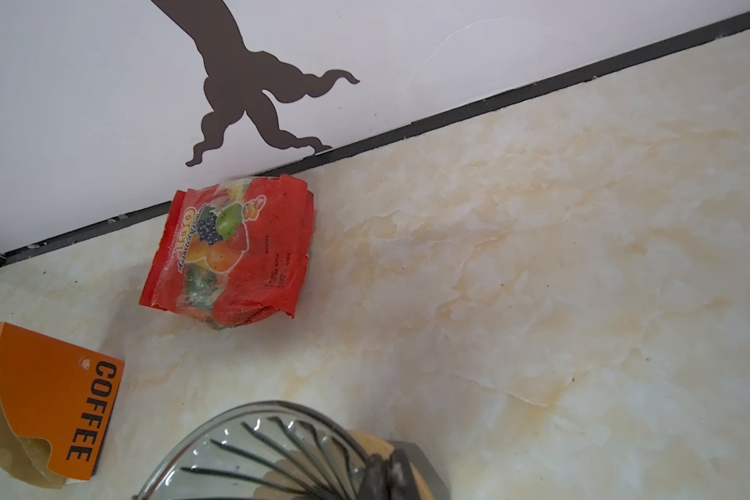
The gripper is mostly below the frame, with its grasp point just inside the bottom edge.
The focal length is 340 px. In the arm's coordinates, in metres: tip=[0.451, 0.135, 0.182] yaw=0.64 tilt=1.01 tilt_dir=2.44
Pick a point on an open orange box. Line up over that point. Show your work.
Open orange box: pixel (56, 397)
Going straight down, the gripper lands at: (466, 471)
Error right in the picture ≈ -0.355 m
Error up in the picture ≈ 0.060 m
Picture right, in the arm's axes = (cos(yaw), sin(yaw)) = (cos(0.64), sin(0.64)) = (0.802, 0.597)
Picture up, in the arm's axes = (-sin(yaw), cos(yaw)) = (-0.597, 0.802)
Move = error right × picture right + error up × picture up = -0.355 × (0.802, 0.597) + 0.060 × (-0.597, 0.802) = (-0.321, -0.164) m
Goal = tip + move = (0.451, 0.135) + (-0.321, -0.164) = (0.130, -0.029) m
Distance to move = √((-0.321)² + (-0.164)²) = 0.360 m
Lined up already (within 0.02 m)? 0.360 ≥ 0.02, so no
